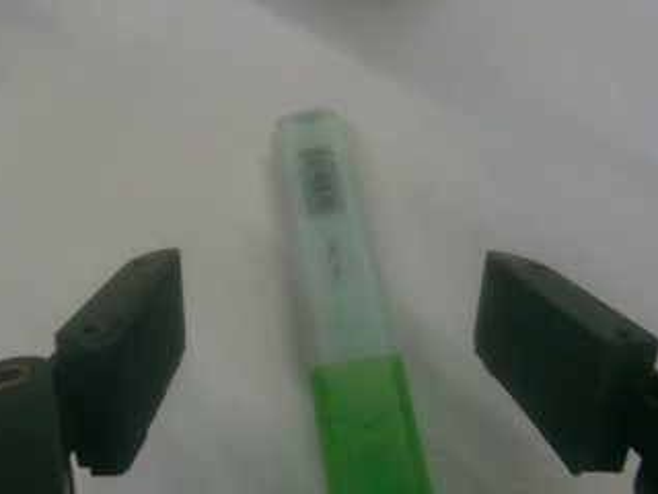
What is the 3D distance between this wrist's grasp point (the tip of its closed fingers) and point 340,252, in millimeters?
13

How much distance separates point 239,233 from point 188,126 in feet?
0.158

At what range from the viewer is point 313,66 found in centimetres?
16.9

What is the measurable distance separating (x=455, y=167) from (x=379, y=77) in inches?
1.79

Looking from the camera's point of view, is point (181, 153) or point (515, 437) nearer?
point (515, 437)

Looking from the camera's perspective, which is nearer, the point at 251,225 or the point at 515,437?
the point at 515,437

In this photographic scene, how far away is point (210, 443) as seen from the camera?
12.1 centimetres

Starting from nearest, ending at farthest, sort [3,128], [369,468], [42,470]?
[42,470], [369,468], [3,128]

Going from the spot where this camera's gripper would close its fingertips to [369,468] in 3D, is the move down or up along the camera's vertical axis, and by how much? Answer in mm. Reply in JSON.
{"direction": "down", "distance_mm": 44}

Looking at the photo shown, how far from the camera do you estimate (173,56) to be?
0.172 m

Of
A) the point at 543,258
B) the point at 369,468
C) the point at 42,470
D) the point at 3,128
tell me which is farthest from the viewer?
the point at 3,128

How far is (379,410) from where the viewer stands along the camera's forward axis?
109 millimetres

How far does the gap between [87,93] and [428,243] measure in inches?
5.53

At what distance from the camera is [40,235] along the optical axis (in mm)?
145

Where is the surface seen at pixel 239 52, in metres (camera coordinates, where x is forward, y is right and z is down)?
(0.172, -0.035, -0.076)

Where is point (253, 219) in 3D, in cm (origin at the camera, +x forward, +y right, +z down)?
(14.6, -2.5, -0.9)

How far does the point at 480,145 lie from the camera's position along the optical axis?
15.5 centimetres

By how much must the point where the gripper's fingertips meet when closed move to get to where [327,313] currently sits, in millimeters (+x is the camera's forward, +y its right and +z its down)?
(7, 1, 11)

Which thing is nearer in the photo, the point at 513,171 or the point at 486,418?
the point at 486,418

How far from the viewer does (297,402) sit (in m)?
0.125

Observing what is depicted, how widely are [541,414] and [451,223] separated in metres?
0.073

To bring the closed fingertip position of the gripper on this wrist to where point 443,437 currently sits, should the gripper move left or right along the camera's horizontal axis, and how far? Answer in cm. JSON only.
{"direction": "right", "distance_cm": 3.1}

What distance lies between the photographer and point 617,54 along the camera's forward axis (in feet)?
0.550

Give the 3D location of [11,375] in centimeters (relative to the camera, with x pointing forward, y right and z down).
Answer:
(5.9, -4.5, 1.8)

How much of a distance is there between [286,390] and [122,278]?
0.207 ft

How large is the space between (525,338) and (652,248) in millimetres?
83

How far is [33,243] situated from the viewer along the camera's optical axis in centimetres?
14.3
